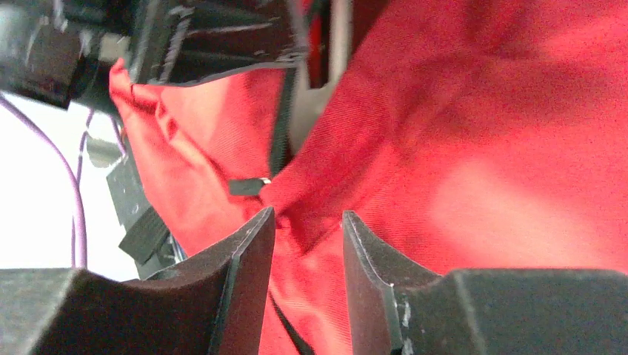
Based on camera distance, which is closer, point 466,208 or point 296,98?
point 466,208

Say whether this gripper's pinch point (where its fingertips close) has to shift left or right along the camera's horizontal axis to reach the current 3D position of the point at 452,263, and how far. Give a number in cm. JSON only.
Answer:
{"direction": "right", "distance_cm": 7.4}

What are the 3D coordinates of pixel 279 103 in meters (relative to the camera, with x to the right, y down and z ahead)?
(-0.024, -0.044, 0.195)

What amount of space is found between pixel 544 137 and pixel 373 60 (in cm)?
10.2

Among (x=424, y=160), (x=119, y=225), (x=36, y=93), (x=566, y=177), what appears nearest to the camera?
(x=566, y=177)

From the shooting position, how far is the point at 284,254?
0.198 m

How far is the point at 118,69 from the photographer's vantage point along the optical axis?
0.980 ft

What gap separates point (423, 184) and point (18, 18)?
29.4 cm

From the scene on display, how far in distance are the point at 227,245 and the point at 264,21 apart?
89 mm

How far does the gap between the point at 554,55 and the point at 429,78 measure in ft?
0.204

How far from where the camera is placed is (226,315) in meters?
0.074

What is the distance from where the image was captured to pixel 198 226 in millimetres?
251

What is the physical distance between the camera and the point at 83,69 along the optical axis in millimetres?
276

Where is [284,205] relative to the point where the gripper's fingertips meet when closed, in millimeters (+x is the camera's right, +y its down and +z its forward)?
(-14, -2, 32)

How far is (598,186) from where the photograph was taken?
0.142 meters

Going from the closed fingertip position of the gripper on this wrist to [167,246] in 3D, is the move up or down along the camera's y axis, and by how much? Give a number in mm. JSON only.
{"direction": "down", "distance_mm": 45}

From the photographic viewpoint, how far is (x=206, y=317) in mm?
62

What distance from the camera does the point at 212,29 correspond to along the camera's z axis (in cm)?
11.7

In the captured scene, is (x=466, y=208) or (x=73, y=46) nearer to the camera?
(x=466, y=208)

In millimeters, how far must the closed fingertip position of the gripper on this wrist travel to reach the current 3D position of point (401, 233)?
63

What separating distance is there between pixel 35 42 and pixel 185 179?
14.3cm

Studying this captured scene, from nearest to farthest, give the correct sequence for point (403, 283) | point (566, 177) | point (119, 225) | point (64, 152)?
1. point (403, 283)
2. point (566, 177)
3. point (119, 225)
4. point (64, 152)

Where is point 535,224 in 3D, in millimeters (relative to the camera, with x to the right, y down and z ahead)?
(102, 23, 150)

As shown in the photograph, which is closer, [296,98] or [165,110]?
[296,98]

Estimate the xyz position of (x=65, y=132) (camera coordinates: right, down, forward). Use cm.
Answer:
(-32.2, -5.5, 40.2)

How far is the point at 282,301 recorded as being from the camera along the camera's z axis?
195 mm

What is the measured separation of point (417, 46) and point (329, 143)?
8.0 cm
